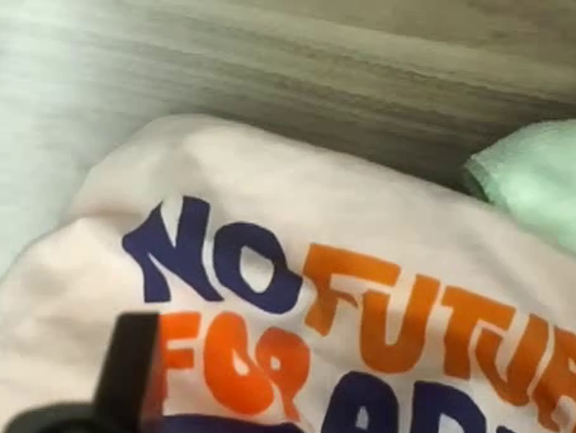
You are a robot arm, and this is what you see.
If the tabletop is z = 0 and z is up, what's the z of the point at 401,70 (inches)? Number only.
0.0

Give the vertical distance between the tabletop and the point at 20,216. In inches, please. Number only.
0.0

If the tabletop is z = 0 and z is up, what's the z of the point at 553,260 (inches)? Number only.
1.7

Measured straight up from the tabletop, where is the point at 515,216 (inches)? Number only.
1.5

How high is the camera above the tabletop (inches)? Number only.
13.2

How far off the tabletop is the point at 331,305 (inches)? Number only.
2.2

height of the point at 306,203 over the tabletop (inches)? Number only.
1.6

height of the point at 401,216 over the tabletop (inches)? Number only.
1.8

